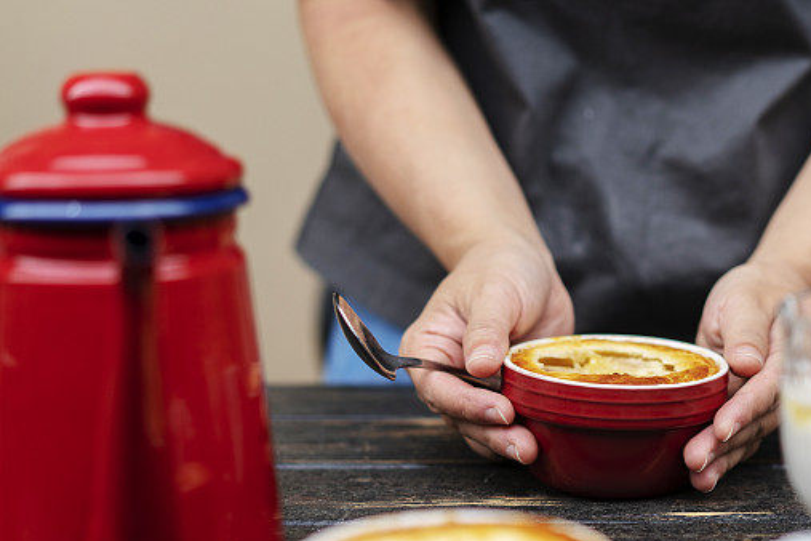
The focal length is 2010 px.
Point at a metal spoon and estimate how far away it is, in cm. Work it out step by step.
Position in the image: (394, 360)
Endpoints: (338, 325), (496, 391)
Span in the image = √((496 - 338)² + (391 - 325)²) = 171 px
True span ≈ 7.5 cm
Distance = focal length · true span / span in the image = 2010 · 7.5 / 171 = 88.2 cm
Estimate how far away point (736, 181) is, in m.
1.131
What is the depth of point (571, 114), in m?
1.137
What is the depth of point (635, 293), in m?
1.150
